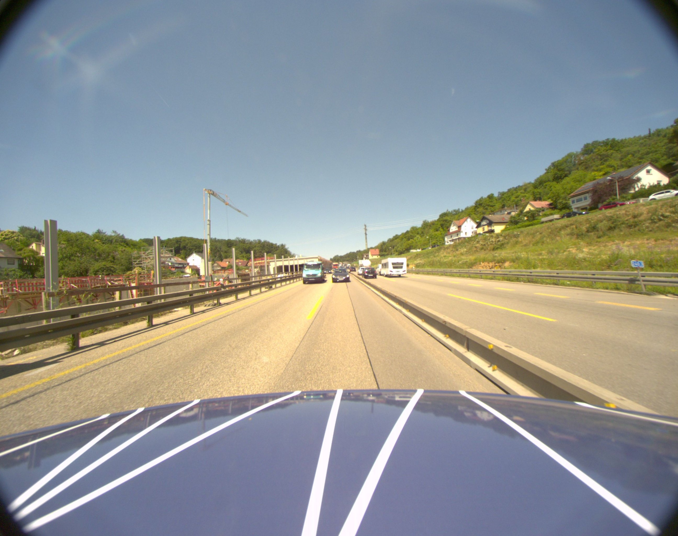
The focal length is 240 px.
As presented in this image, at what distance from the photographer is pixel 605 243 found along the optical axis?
30.5m

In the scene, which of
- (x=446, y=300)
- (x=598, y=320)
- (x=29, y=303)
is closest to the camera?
(x=598, y=320)

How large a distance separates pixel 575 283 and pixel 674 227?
24406 mm

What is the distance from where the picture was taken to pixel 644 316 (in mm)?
6805

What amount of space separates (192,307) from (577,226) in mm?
52899

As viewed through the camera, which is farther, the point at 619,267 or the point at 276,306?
the point at 619,267

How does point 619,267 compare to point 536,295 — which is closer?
point 536,295

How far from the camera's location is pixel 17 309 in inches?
898

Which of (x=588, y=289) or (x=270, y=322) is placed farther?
(x=588, y=289)

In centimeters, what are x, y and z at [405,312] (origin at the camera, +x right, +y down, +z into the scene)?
(202, 131, 742)

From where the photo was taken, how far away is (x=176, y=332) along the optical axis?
22.5 feet

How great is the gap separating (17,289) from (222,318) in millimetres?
30082

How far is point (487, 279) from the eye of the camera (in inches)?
820

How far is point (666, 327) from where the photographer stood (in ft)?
18.6

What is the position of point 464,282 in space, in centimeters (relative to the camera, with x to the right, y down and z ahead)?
(1075, 98, 2057)

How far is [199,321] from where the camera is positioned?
8.29 meters

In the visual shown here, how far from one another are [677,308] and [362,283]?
54.7 ft

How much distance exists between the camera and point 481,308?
346 inches

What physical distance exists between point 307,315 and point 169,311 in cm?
439

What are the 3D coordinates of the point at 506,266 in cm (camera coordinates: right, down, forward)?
(1860, -43, 2660)

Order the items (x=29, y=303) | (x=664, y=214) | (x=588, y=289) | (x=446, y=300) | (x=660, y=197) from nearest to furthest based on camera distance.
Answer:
(x=446, y=300), (x=588, y=289), (x=29, y=303), (x=664, y=214), (x=660, y=197)

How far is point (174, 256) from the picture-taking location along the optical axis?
55350mm

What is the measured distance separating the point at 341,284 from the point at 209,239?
69722mm
